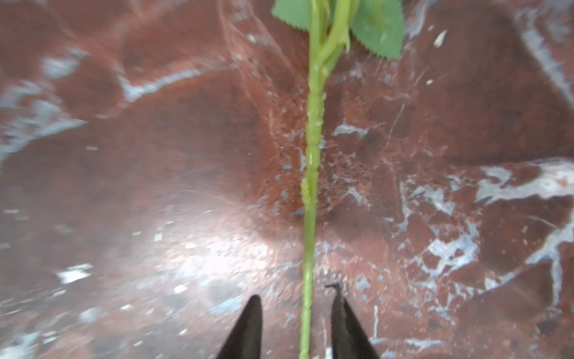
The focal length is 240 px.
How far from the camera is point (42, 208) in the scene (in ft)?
0.382

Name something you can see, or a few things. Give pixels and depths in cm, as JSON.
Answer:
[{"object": "pink flower stem", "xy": [311, 159], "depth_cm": 10.5}]

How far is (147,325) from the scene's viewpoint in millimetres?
135

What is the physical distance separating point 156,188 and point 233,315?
73 millimetres

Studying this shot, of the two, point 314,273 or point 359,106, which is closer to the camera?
point 359,106

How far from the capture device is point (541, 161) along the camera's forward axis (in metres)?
0.108

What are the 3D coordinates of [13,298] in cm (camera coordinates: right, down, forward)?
(-13.8, 5.6, 13.1)

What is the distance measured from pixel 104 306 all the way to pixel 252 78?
0.433ft

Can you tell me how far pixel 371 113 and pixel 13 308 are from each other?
19.9 centimetres

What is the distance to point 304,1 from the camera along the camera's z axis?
8.8 cm

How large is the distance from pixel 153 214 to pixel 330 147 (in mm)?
87

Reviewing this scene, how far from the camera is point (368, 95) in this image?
100 mm

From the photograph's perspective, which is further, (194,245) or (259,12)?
(194,245)

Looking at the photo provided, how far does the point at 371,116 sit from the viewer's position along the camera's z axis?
103mm

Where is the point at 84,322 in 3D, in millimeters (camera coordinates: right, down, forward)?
(-106, 70, 135)

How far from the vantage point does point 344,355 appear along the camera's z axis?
0.249 feet

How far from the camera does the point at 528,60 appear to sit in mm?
96
